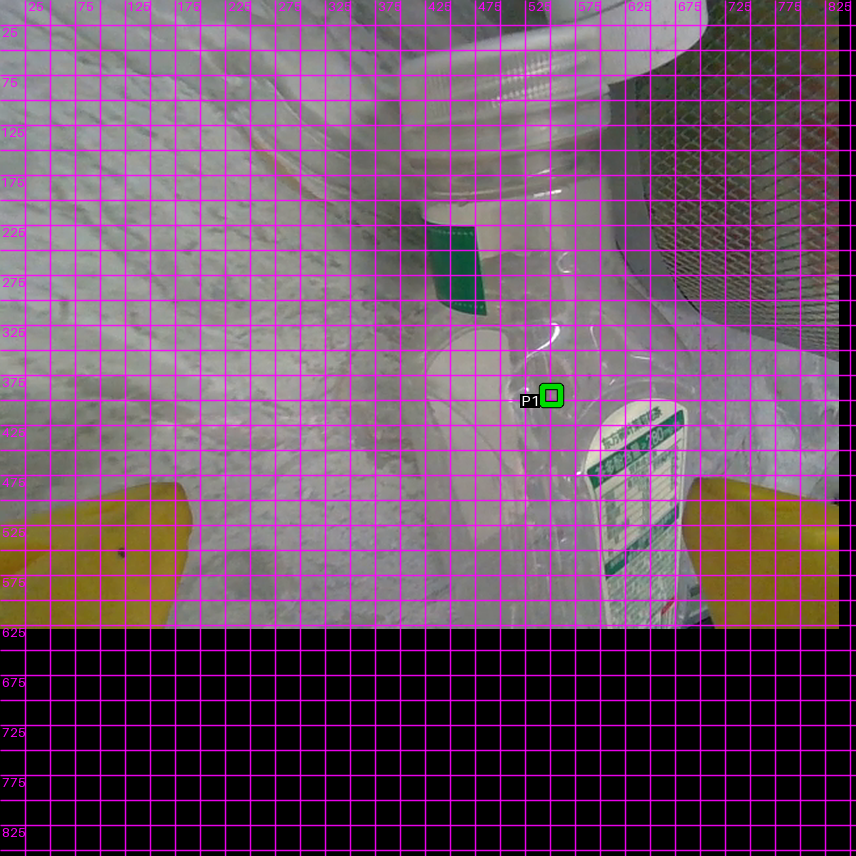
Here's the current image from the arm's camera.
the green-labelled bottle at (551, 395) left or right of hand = right
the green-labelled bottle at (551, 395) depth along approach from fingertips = 1.7 centimetres
